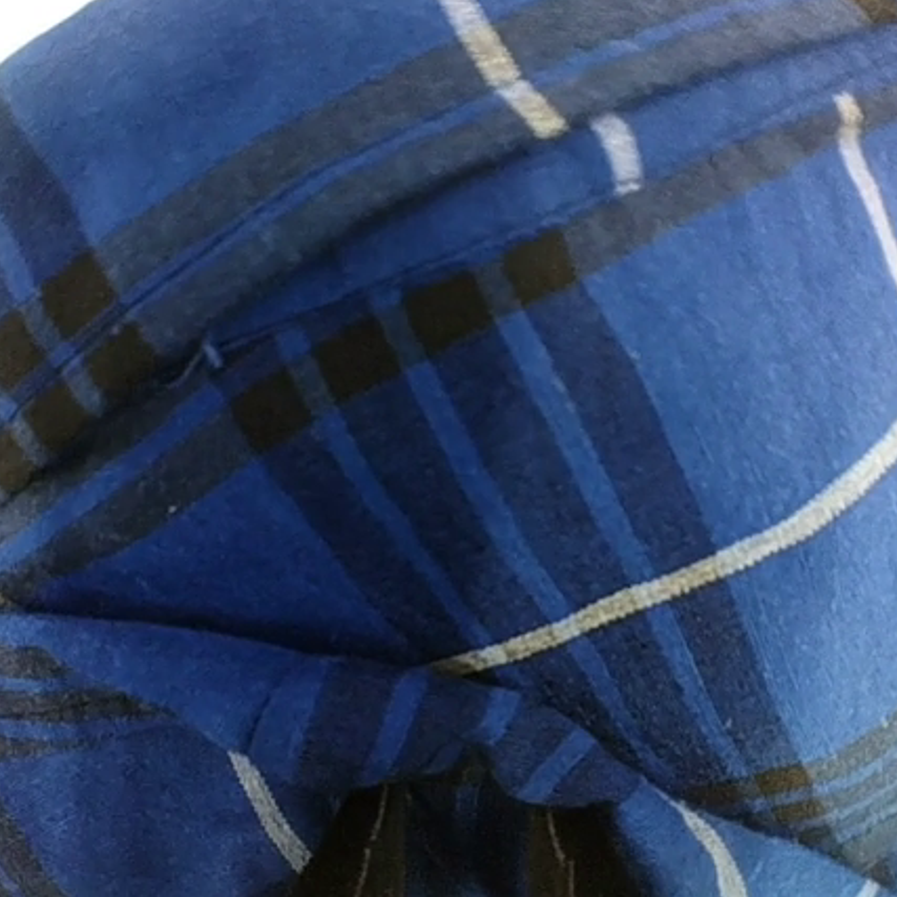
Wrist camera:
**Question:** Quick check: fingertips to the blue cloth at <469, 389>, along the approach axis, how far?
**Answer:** 0.5 in

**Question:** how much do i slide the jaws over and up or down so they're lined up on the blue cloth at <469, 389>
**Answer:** right: 0.0 in, up: 2.2 in

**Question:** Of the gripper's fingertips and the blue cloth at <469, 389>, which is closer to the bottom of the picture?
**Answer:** the gripper's fingertips

